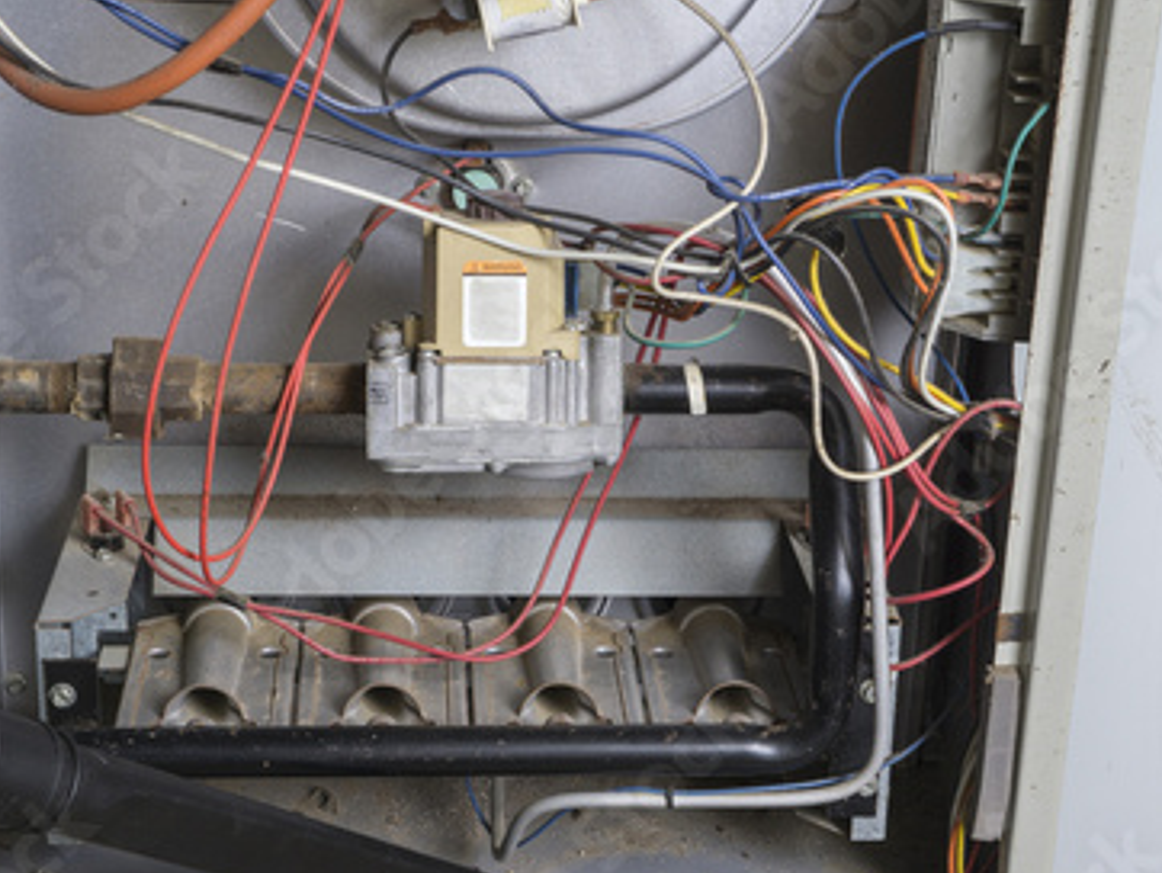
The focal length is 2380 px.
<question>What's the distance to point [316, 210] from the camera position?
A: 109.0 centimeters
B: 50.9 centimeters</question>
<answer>A</answer>
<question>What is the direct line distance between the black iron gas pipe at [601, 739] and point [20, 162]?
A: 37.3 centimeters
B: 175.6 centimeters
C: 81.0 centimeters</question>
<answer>A</answer>
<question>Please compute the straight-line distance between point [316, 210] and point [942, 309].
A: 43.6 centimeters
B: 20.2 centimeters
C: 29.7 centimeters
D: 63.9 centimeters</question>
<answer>C</answer>
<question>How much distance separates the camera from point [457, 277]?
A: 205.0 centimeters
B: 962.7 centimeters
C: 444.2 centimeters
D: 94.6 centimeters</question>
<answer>D</answer>
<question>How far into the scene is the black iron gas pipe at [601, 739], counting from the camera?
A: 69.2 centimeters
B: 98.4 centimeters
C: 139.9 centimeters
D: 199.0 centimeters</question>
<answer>B</answer>
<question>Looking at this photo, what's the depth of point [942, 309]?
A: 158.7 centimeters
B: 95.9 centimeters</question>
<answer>B</answer>
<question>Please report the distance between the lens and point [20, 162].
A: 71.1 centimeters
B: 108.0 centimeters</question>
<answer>B</answer>
